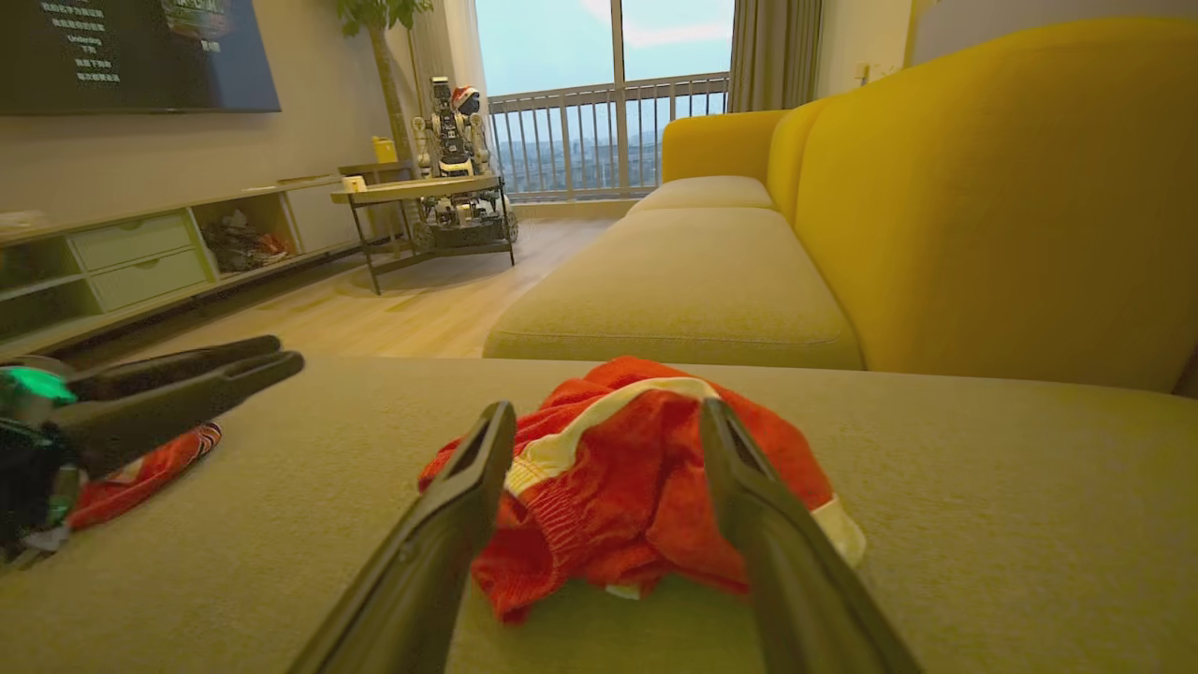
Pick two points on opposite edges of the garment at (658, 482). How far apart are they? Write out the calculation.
Real span ≈ 10.8 cm
Endpoints: (643, 360), (670, 572)
Span in the image = √((670 − 643)² + (572 − 360)²) = 214 px
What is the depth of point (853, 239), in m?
0.74
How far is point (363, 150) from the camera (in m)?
3.21
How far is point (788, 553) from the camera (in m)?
0.07
